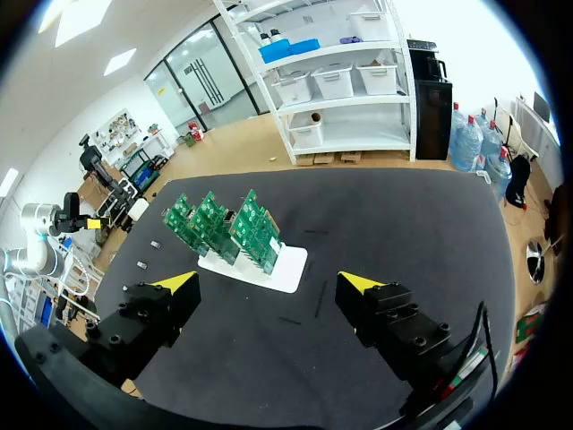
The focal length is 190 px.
A string stretched from point x=116, y=174 to the white stand at x=291, y=267 would measure 124.8 inches.
The camera sees point x=308, y=186 at a depth of 16.4 inches.
From point x=437, y=215 to point x=263, y=267 it is 12.1 inches.
Subtracting the depth of the white stand at x=291, y=267 from that of point x=204, y=177 gives 14.2 inches.
